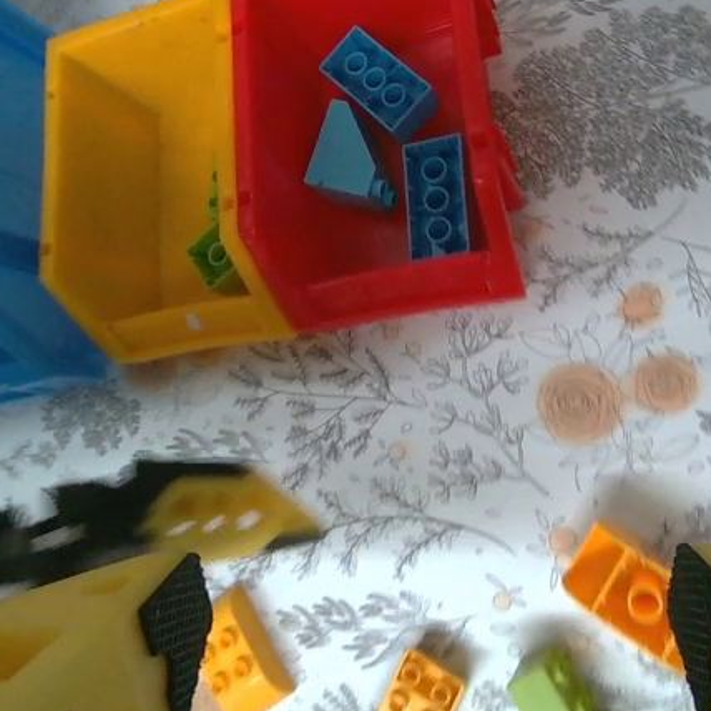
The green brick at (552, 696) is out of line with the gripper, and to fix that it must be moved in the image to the left.
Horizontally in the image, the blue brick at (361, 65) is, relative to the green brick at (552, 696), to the left.
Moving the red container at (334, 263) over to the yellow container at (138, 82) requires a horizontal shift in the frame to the left.
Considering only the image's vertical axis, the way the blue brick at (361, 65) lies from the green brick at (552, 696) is up.
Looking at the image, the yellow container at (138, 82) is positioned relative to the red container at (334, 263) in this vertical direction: up.
